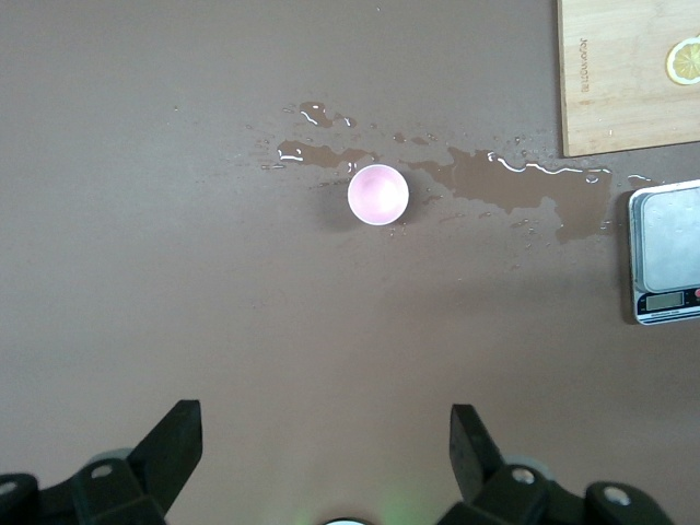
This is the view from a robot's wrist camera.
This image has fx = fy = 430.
Along the viewing direction, how far away is the pink cup @ (x=377, y=190)?
[A] 57.2 cm [B] 86.2 cm
Answer:
A
Say the move that gets the fingers lined up with the pink cup @ (x=377, y=190).
[A] left by 4.2 cm and down by 12.9 cm [B] right by 4.2 cm and down by 12.9 cm [C] right by 4.2 cm and up by 12.9 cm [D] left by 4.2 cm and up by 12.9 cm
Answer:
C
